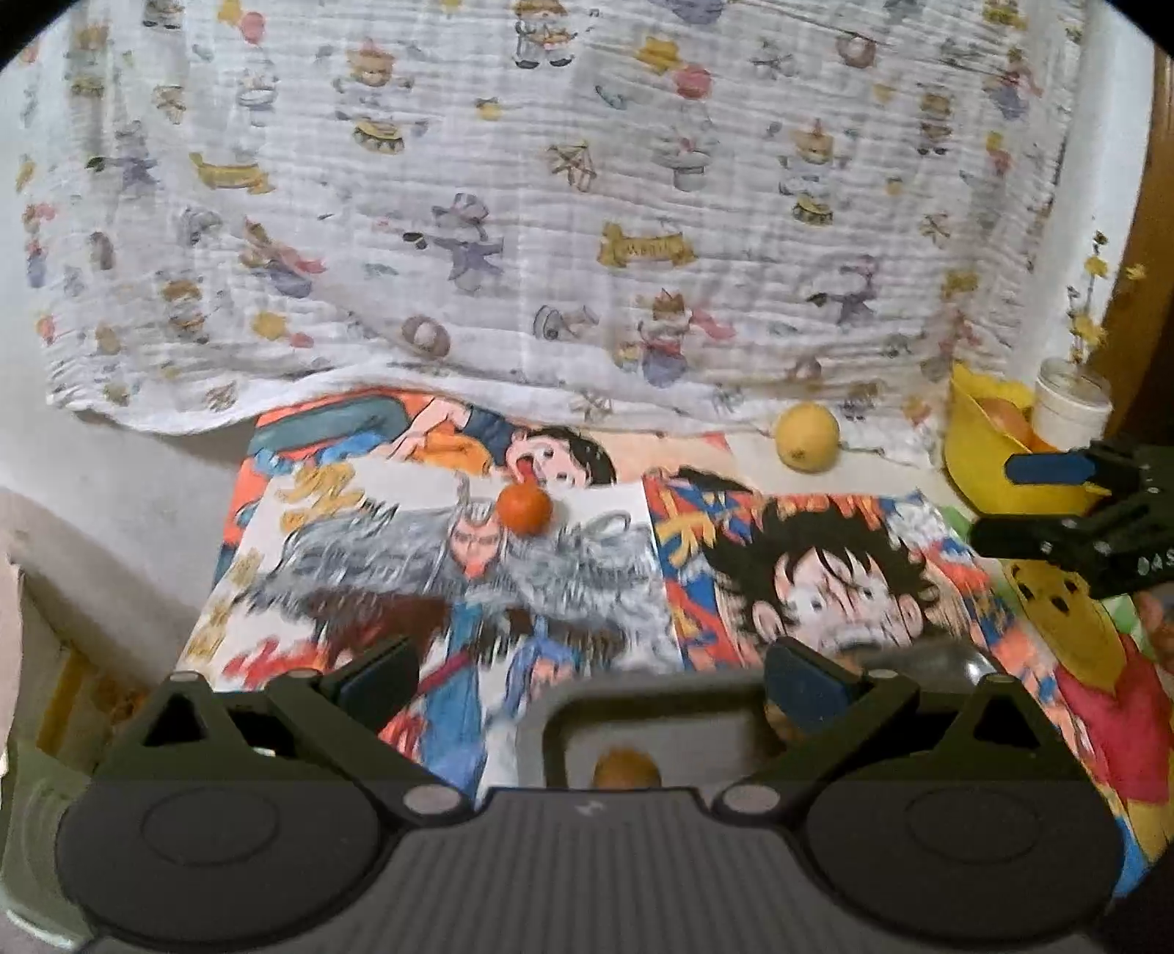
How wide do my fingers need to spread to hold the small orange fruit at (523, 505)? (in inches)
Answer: 1.3
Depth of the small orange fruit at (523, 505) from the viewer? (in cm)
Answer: 32.2
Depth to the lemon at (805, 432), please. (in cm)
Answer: 41.7
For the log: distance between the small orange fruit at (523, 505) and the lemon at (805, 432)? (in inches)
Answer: 9.5
